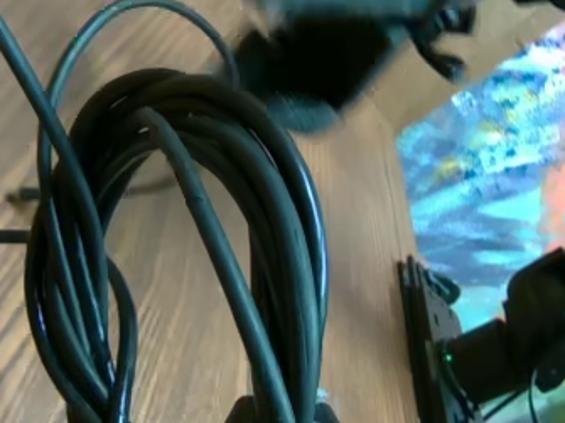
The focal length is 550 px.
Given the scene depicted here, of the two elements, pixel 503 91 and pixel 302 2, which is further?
pixel 503 91

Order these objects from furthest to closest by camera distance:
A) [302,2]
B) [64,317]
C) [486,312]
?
[486,312], [302,2], [64,317]

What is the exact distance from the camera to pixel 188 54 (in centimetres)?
49.2

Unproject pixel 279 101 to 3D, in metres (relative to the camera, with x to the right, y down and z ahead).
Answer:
(-0.002, -0.053, 0.268)

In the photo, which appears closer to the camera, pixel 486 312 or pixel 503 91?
pixel 503 91

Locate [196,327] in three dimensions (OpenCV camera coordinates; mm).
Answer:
(-49, 67, 315)

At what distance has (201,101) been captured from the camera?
0.330 feet

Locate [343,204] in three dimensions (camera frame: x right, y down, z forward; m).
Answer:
(0.065, -0.007, 0.588)

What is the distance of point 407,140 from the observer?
101.0 cm

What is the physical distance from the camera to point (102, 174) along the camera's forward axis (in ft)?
0.365

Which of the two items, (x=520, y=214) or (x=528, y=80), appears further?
(x=520, y=214)

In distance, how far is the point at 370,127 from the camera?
0.846 m

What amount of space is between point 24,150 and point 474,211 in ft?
3.141

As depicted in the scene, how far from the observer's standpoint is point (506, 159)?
1018 mm

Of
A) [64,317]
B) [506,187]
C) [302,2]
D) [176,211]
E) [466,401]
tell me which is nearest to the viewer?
[64,317]

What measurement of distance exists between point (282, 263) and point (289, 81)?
203mm

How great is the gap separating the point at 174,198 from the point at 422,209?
2.660ft

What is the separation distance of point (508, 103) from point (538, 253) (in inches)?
14.55

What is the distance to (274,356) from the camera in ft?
0.276

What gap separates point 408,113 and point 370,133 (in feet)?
0.577

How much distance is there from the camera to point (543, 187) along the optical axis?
1.050 m

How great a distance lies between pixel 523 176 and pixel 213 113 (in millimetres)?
1053

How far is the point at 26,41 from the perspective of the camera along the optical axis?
13.21 inches
